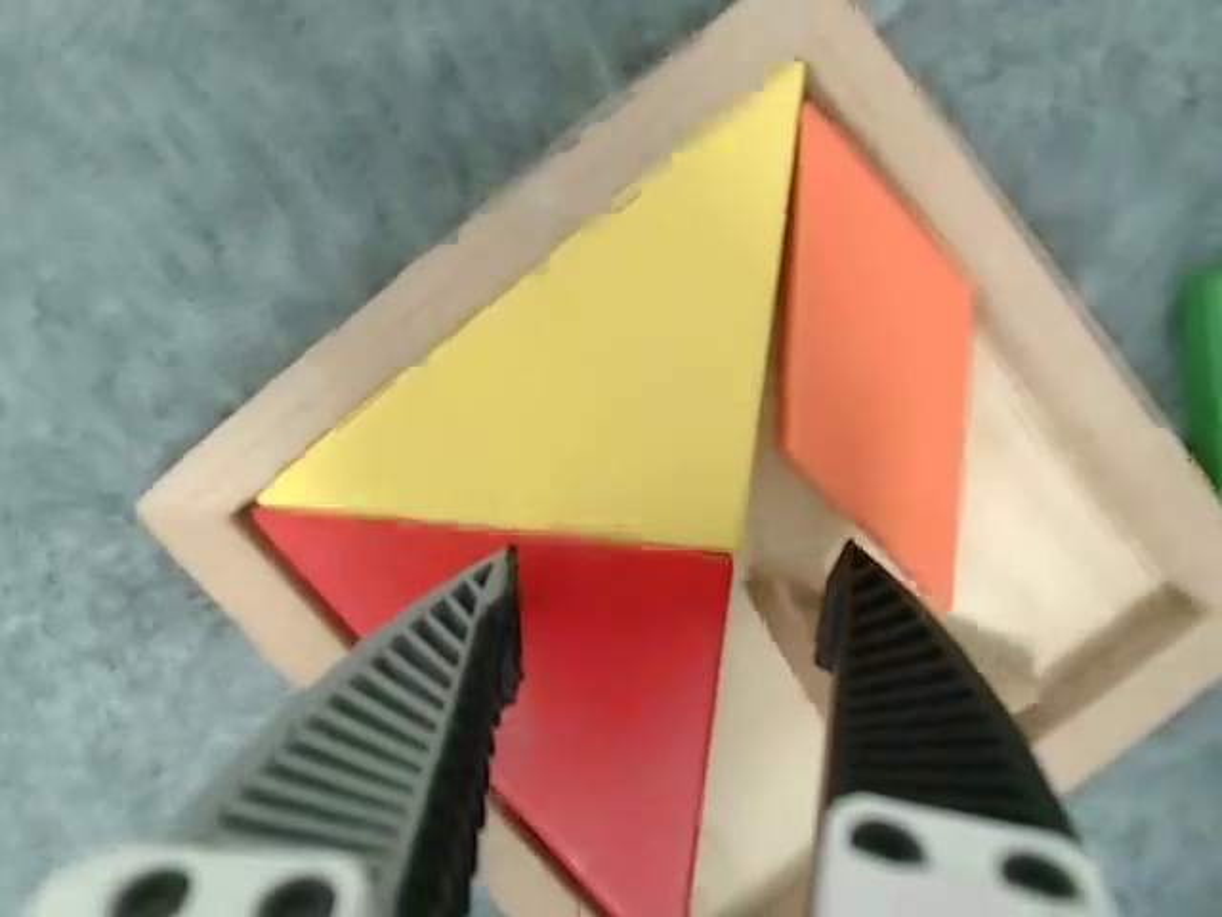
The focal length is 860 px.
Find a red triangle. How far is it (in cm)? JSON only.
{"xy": [611, 709], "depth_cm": 12.8}
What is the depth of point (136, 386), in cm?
12.7
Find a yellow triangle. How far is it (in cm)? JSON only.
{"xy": [571, 394], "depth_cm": 12.1}
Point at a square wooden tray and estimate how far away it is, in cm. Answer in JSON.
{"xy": [199, 514], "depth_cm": 12.2}
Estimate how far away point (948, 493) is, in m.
0.125
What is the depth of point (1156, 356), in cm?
13.2
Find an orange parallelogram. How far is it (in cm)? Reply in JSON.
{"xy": [871, 363], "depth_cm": 12.1}
